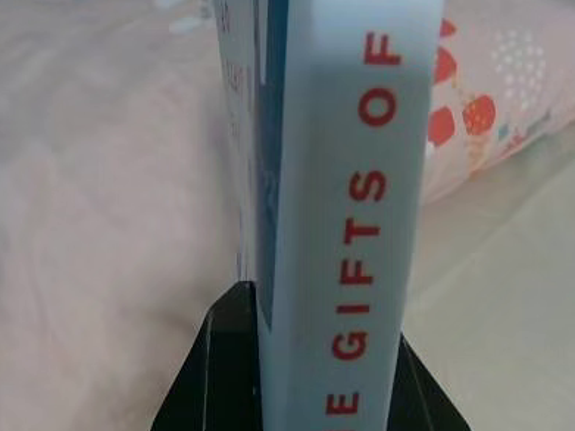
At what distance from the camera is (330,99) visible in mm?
54

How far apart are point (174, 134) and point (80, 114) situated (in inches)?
2.35

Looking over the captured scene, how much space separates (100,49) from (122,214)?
13.5 centimetres

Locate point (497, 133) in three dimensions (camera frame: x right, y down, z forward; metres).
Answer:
(0.154, -0.061, 0.459)

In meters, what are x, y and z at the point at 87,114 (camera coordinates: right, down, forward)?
(-0.123, -0.062, 0.359)

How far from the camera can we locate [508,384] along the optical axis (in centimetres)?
37.9

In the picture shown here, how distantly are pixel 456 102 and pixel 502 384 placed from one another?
0.630 ft

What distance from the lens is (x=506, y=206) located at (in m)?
0.476

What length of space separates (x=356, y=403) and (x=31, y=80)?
37.7cm

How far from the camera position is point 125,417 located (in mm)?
324

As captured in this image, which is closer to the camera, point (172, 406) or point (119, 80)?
point (172, 406)

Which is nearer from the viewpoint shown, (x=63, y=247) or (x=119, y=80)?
(x=63, y=247)

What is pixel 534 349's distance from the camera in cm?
39.7

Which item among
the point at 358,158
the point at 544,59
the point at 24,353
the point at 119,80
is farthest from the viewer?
the point at 544,59

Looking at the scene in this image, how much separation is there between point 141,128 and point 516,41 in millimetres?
297

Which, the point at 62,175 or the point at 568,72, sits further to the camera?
the point at 568,72

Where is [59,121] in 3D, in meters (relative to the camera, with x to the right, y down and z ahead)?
(-0.138, -0.057, 0.354)

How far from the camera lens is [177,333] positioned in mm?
330

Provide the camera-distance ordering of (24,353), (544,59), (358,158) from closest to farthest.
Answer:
1. (358,158)
2. (24,353)
3. (544,59)

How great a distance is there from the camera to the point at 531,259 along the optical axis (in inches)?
17.50

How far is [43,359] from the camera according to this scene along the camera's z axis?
30.1 cm

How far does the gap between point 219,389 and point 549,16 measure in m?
0.513

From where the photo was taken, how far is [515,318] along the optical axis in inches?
16.22
